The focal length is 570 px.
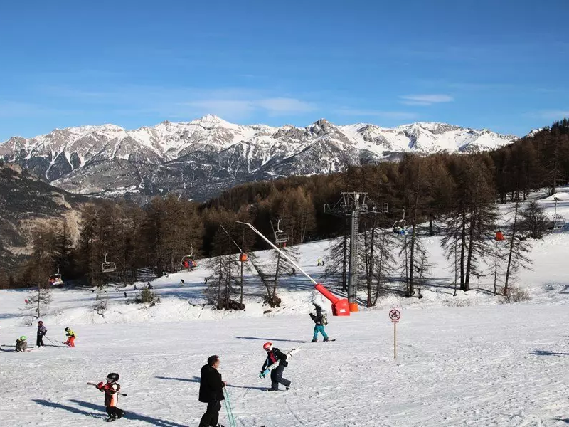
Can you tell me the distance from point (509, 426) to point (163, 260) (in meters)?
70.0

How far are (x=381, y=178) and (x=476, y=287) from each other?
1620cm

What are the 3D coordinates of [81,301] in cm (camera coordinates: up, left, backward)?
(-934, 2152, -6147)

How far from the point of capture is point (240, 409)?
49.2 ft

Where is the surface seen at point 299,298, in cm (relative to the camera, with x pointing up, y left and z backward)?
(-751, -136, -5012)

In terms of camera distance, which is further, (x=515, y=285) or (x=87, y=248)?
(x=87, y=248)

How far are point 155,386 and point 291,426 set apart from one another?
673 cm

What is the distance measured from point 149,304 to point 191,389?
3448 cm

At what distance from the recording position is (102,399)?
17.3m

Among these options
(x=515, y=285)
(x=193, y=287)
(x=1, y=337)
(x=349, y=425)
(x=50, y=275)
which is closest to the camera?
(x=349, y=425)

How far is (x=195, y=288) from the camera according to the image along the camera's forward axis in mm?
58008

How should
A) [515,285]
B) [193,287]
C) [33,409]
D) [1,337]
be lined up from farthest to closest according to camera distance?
[193,287]
[515,285]
[1,337]
[33,409]

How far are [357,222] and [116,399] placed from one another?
103 ft

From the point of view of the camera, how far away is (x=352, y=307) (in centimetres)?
3900

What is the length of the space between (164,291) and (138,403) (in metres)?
42.3

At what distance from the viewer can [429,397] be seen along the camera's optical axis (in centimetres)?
1492

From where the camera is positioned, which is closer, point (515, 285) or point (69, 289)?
point (515, 285)

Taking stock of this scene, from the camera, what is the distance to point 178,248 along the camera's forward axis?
77731mm

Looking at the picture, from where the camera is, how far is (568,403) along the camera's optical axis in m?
13.4

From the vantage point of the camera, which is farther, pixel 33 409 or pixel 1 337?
pixel 1 337

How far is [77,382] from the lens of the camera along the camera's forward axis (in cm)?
1992

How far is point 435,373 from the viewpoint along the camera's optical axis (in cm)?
1768

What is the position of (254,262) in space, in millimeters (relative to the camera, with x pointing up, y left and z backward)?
(-4923, 3027, -57530)
